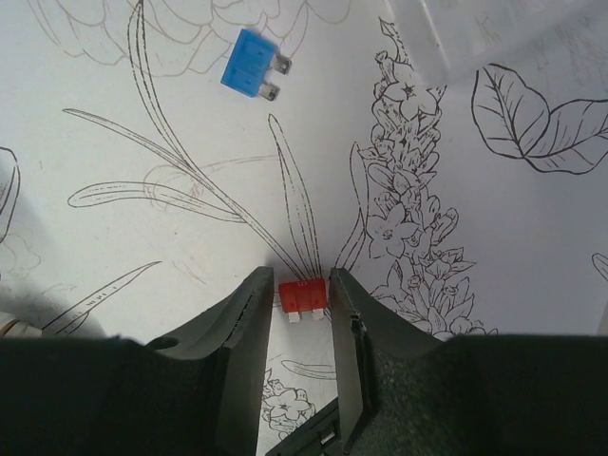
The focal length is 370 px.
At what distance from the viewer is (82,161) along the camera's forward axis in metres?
0.136

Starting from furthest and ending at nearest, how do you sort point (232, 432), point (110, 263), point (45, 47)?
point (110, 263) → point (45, 47) → point (232, 432)

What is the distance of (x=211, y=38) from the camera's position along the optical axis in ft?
0.412

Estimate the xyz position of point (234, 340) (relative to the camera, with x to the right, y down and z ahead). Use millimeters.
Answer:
(-15, 22, 75)

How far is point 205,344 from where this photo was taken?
7.2 cm

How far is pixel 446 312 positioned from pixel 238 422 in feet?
0.375

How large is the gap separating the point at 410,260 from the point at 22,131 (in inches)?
6.05

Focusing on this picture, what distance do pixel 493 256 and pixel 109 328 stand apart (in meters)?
0.164

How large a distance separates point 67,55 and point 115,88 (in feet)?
0.058

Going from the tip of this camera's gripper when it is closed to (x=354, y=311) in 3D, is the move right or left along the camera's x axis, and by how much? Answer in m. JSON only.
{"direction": "right", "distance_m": 0.018}

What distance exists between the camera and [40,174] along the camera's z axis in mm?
137

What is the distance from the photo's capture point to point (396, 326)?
8.7 centimetres

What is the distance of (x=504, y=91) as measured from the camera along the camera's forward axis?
5.31 inches

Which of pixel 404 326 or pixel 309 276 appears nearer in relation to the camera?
pixel 404 326

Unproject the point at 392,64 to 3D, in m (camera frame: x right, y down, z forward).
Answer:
(0.030, -0.058, 0.131)

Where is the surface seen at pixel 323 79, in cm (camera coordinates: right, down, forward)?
(0.6, -5.3, 13.1)

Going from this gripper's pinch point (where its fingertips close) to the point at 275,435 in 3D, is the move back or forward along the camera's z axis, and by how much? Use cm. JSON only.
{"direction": "forward", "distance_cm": 3.0}

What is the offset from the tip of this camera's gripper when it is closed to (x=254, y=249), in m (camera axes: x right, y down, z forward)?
(-0.015, -0.010, 0.000)

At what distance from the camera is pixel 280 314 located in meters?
0.159

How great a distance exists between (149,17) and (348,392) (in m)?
0.130

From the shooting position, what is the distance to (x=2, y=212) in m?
0.140

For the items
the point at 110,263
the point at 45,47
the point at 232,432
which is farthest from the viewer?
the point at 110,263

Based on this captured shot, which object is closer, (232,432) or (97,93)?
(232,432)

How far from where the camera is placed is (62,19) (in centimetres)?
12.2

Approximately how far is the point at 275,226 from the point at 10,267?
10.7 centimetres

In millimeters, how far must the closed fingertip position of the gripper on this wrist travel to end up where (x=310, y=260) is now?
9

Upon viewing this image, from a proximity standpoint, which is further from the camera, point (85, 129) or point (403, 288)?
point (403, 288)
